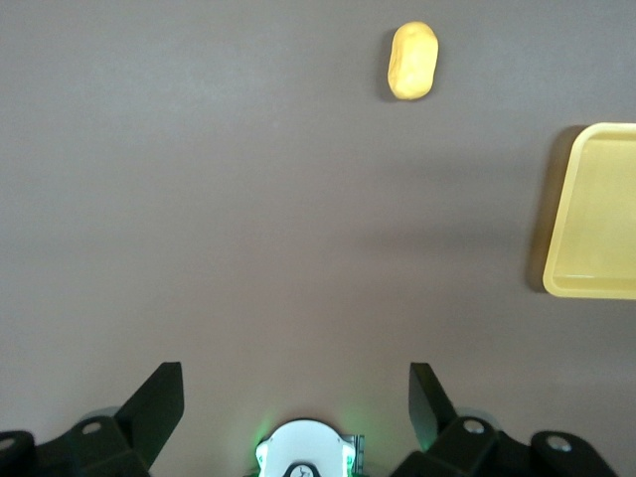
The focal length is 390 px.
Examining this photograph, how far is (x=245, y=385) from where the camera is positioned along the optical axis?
69.7 centimetres

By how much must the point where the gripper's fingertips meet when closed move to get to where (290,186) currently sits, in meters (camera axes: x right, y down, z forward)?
(-0.035, -0.148, 0.420)

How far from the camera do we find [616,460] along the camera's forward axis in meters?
0.72

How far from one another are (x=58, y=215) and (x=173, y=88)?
0.917 ft

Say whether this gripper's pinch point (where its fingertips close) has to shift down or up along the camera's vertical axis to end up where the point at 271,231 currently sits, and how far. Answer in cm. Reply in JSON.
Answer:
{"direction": "up", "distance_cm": 8.0}

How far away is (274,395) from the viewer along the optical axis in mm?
702

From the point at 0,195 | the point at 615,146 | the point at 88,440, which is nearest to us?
the point at 88,440

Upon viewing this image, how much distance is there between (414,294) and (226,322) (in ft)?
1.06

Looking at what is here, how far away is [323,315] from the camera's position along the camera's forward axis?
650 millimetres

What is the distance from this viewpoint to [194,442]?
0.74 meters

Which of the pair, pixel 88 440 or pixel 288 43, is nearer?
pixel 88 440

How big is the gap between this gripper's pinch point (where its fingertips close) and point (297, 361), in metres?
0.54

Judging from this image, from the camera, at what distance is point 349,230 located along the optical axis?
0.60 m

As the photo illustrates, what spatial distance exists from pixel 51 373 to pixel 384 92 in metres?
0.76

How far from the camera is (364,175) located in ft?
1.89

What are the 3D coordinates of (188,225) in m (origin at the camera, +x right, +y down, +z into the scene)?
(-0.209, -0.028, 0.607)

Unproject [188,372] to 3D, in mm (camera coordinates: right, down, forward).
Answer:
(-239, 234, 693)

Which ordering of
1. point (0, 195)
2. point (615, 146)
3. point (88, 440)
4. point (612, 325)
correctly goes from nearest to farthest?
point (88, 440)
point (615, 146)
point (0, 195)
point (612, 325)

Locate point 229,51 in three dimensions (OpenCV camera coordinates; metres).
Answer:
(-0.127, -0.265, 0.529)

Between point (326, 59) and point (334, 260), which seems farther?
point (334, 260)

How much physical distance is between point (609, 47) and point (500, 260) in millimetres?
324

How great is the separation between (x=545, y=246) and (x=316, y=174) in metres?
0.38

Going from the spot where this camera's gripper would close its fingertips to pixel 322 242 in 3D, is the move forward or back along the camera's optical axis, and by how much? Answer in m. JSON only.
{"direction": "forward", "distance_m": 0.446}

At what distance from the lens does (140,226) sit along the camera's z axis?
0.61m

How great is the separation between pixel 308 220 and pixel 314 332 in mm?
198

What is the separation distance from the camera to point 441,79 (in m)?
0.53

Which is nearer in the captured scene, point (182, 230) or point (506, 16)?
point (506, 16)
